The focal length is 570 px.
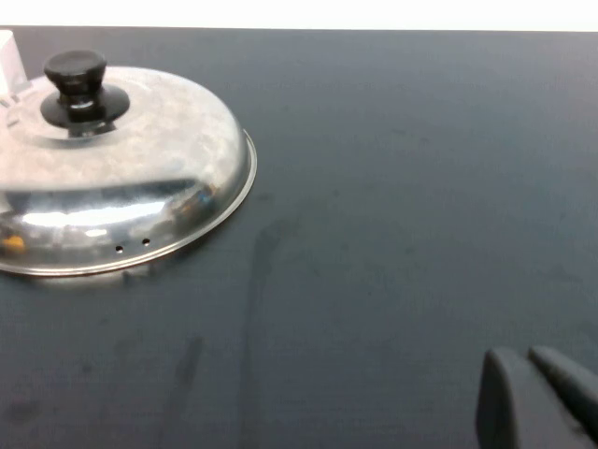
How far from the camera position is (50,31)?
0.60 m

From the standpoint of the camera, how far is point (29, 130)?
35.3cm

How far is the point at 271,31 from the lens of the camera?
0.62m

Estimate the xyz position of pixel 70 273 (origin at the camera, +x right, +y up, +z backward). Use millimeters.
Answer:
(-129, -21, -326)

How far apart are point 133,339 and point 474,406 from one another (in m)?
0.17

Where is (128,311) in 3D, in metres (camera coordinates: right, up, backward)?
(-0.092, -0.041, -0.310)

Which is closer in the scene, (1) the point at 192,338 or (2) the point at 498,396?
(2) the point at 498,396

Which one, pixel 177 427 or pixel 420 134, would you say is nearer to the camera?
pixel 177 427

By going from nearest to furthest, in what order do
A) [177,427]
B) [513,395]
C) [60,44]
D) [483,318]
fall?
[513,395] → [177,427] → [483,318] → [60,44]

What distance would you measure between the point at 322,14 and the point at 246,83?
16.4 cm

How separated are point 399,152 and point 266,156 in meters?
0.10

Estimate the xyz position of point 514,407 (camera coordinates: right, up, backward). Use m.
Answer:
(0.035, -0.027, -0.091)

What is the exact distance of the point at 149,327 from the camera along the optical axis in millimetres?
302

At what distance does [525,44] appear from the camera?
2.017 feet

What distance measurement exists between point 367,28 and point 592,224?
0.36 metres

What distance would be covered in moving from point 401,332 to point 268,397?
8.0 cm

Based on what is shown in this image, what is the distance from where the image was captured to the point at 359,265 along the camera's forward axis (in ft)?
1.12

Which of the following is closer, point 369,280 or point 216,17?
point 369,280

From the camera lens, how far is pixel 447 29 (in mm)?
631

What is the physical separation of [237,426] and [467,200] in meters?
0.23

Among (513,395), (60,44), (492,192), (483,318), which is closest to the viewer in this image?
(513,395)

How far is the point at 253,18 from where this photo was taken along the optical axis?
627mm

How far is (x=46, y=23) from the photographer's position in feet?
2.03
